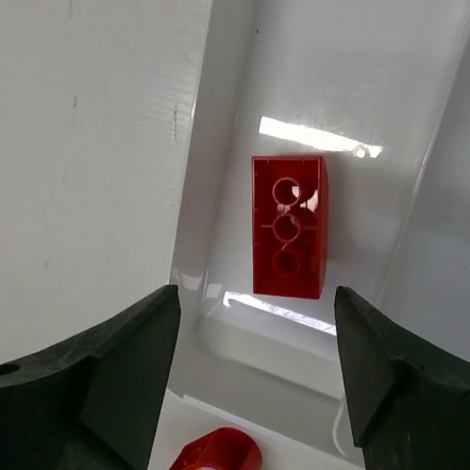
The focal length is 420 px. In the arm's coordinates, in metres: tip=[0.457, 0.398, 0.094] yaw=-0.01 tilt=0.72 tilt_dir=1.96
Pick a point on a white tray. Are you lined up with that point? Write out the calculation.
White tray: pixel (341, 74)
Spot straight below the gripper: (291, 264)
Gap right in the image ~ 0.016 m
Gap up in the image ~ 0.084 m
Image right, in the arm's axes = (cos(yaw), sin(yaw)) = (cos(-0.01), sin(-0.01)) = (1.000, -0.010)
Image up, in the arm's axes = (-sin(yaw), cos(yaw)) = (0.010, 1.000)
Move = gap right * image right + gap up * image up = 0.016 * (1.000, -0.010) + 0.084 * (0.010, 1.000) = (0.017, 0.084) m
Goal = tip + move = (0.457, 0.398) + (0.017, 0.084) = (0.474, 0.482) m
Distance to move = sqrt(0.017**2 + 0.084**2) = 0.086 m
Lined up (within 0.02 m)? 0.086 >= 0.02, so no
